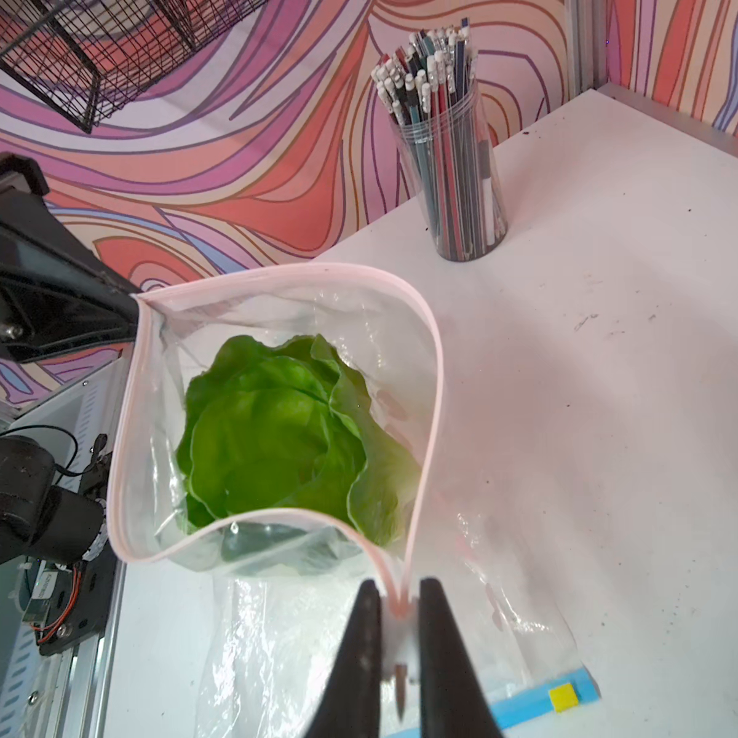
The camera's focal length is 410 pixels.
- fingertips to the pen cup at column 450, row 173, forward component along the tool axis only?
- About 0.366 meters
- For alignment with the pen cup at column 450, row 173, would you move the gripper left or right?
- Right
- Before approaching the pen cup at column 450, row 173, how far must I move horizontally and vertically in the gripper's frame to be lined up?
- Right 0.048 meters, up 0.067 meters
